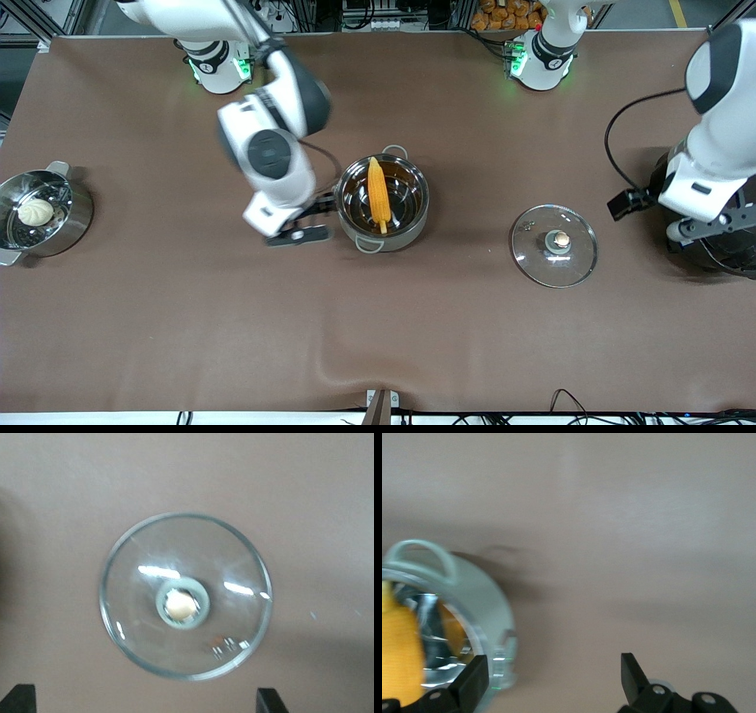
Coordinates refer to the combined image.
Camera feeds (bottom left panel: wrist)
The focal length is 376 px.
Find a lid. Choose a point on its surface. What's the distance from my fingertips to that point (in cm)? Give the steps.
Where the fingertips would meet: at (146, 708), depth ≈ 16.4 cm
Lid: at (139, 563), depth ≈ 53.8 cm
Forward = object depth - fingertip depth = 53.8 - 16.4 = 37.4 cm
Right of the fingertips ≈ -3.3 cm
Down from the fingertips ≈ -6.6 cm
Straight-line distance = √(forward² + right² + down²) = √(37.4² + (-3.3)² + (-6.6)²) = 38.1 cm
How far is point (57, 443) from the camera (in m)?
0.533
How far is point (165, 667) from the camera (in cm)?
54.9
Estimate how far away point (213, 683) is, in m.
0.545
